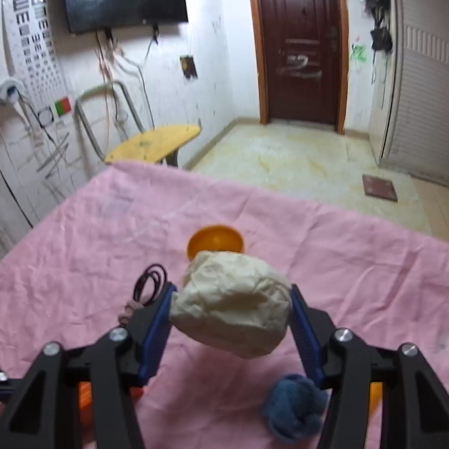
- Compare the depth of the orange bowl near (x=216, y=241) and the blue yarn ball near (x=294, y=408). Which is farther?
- The orange bowl.
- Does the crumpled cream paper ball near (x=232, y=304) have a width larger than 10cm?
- No.
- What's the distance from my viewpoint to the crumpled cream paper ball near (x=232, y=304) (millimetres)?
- Approx. 92mm.
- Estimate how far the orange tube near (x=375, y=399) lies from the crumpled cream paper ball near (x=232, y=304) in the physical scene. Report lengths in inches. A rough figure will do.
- Approx. 4in.
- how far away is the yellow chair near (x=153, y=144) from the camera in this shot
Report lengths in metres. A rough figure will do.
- Approx. 0.89m.
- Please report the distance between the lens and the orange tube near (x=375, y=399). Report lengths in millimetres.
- Approx. 87mm.
